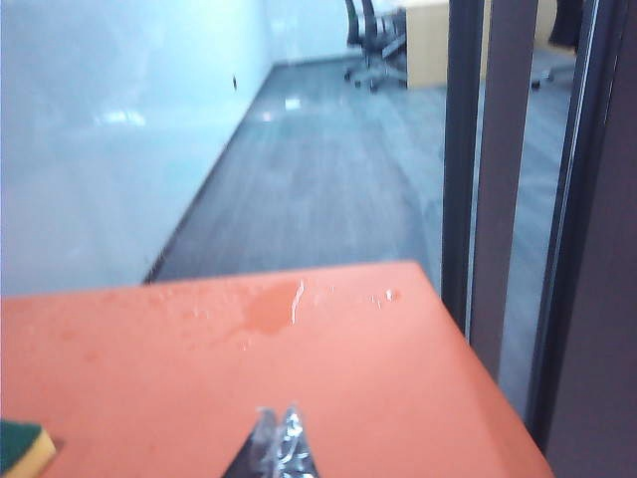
1. Next, the distance between point (480, 79) and point (621, 214). [inches] A rough figure will do.
My estimate is 8 inches.
2. What distance separates point (22, 429) from the camera, in inches? A rough figure will do.
Depth: 12 inches.
3. When you look at this photo, can you tell me which of the two, point (621, 214) or point (398, 394), is positioned farther away from the camera that took it?
Point (621, 214) sits farther back.
4. How far apart, point to point, are point (47, 363) and point (398, 394), in inches? A rough figure will do.
About 13 inches.
